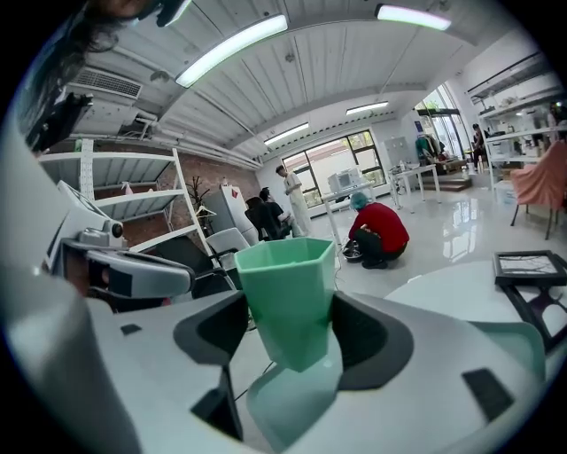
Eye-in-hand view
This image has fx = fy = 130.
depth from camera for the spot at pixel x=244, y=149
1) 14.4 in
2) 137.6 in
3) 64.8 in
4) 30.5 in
2
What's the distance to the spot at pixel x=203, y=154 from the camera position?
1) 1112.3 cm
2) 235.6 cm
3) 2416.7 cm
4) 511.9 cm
2
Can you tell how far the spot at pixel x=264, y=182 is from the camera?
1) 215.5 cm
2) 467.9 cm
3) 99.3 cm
2
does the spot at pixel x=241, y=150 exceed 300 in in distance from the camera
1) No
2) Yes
1
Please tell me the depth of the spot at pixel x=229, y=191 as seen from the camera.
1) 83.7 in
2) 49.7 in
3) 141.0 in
1
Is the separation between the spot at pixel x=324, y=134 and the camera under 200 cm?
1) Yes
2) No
2
